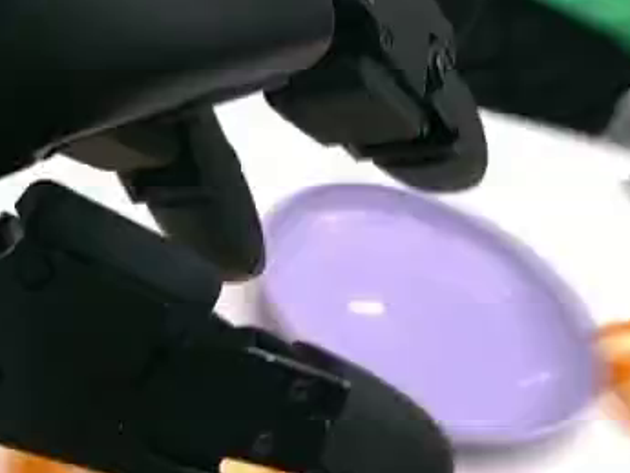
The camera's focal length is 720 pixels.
(1) If you stretched a string from the spot at pixel (546, 442) straight to the plate at pixel (483, 371), how long would it be?
Solution: 1.9 inches.
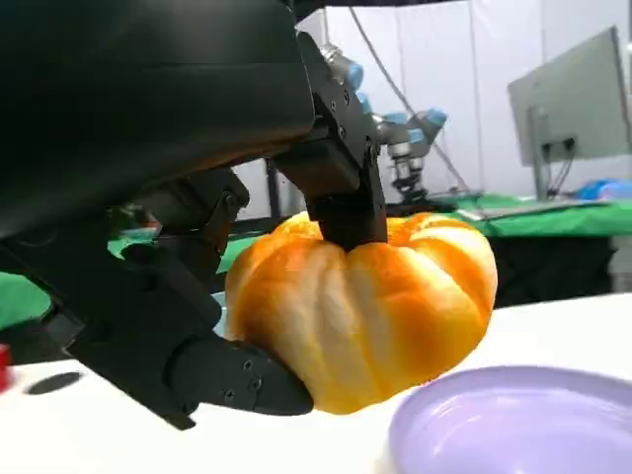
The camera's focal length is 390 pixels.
(2) If you stretched a string from the spot at pixel (441, 459) straight to the spot at pixel (617, 451), how long would it be?
Solution: 4.4 inches.
